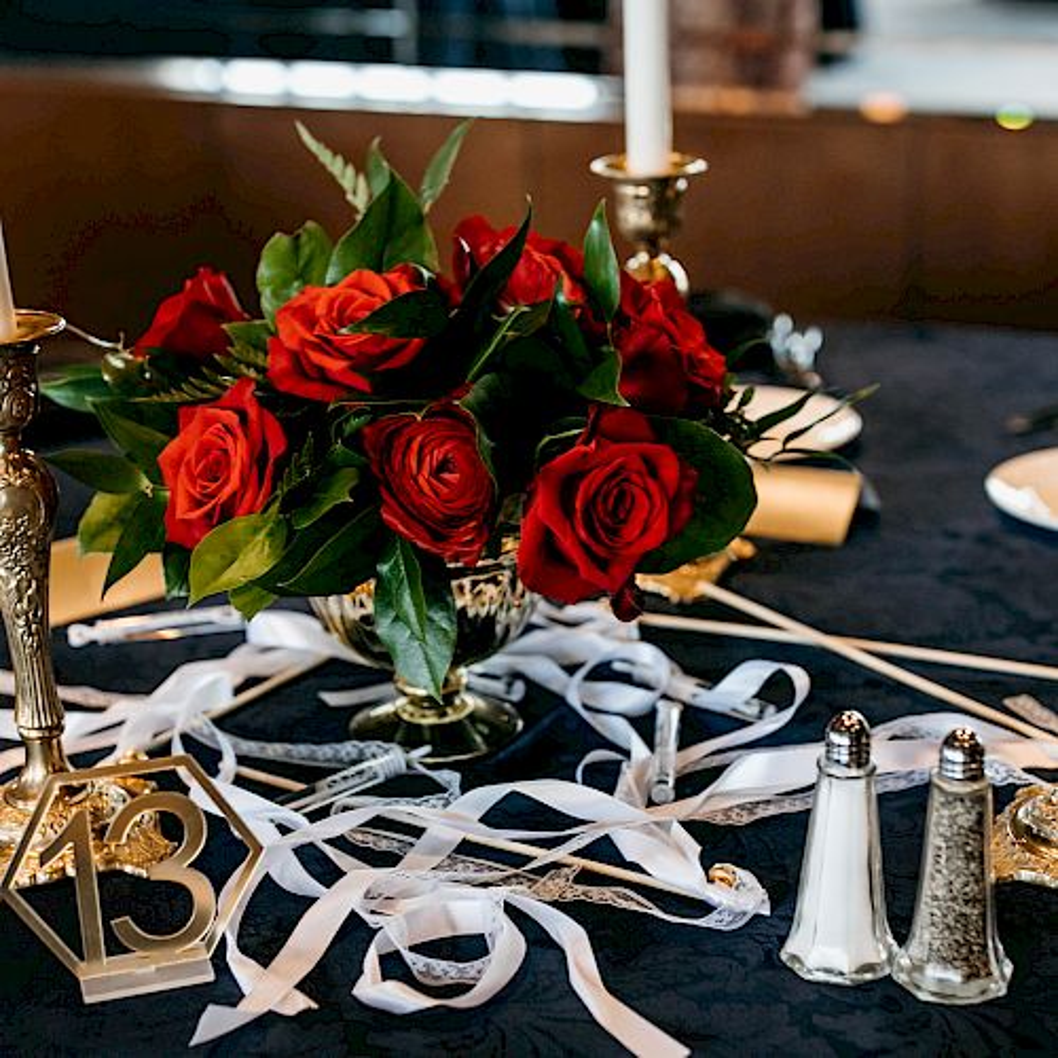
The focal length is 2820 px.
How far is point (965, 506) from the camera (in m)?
1.66
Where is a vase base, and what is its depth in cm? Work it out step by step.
Location: (441, 726)
Edges: (350, 726), (521, 728)
Span in the image = √((521 − 350)² + (728 − 726)²) = 171 px
Physical span ≈ 8.2 cm
Distance from the camera = focal length × physical span / span in the image = 2820 × 8.2 / 171 = 135.2 cm
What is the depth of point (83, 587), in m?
1.56
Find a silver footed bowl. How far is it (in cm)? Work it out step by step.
Location: (475, 642)
Edges: (390, 741), (515, 549)
Span in the image = √((515 − 390)² + (741 − 549)²) = 229 px
Physical span ≈ 10.8 cm
Distance from the camera = focal length × physical span / span in the image = 2820 × 10.8 / 229 = 133.0 cm
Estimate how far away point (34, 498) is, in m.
1.21
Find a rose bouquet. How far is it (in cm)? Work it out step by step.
Location: (413, 424)
Edges: (58, 455), (769, 424)
Span in the image = √((769 − 58)² + (455 − 424)²) = 712 px
Physical span ≈ 30.9 cm
Distance from the camera = focal length × physical span / span in the image = 2820 × 30.9 / 712 = 122.4 cm
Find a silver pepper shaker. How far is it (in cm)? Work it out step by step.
Location: (955, 887)
Edges: (951, 1001), (961, 728)
Span in the image = √((961 − 951)² + (1001 − 728)²) = 273 px
Physical span ≈ 10.8 cm
Distance from the camera = focal length × physical span / span in the image = 2820 × 10.8 / 273 = 111.6 cm
